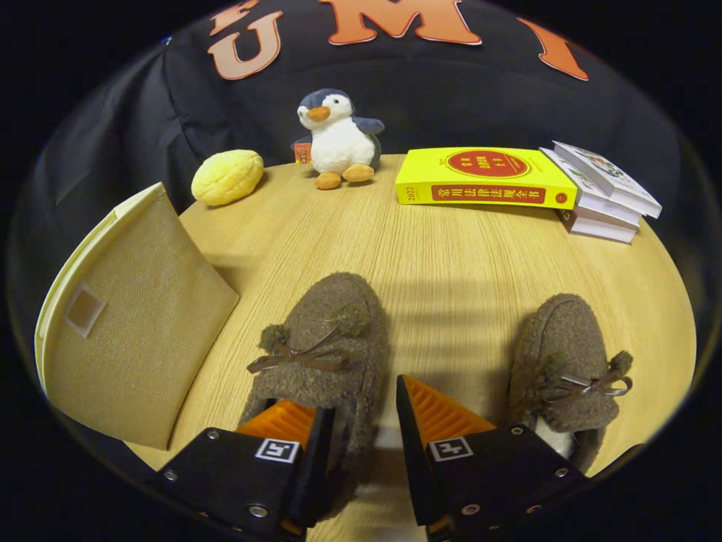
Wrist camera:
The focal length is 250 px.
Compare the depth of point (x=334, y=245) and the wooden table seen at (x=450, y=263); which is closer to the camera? The wooden table seen at (x=450, y=263).
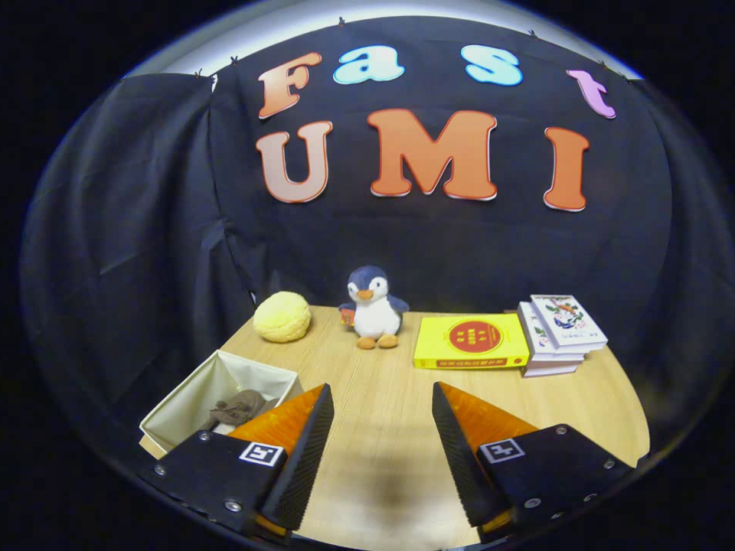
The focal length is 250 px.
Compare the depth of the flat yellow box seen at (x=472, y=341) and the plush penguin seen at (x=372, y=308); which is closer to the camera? The flat yellow box.
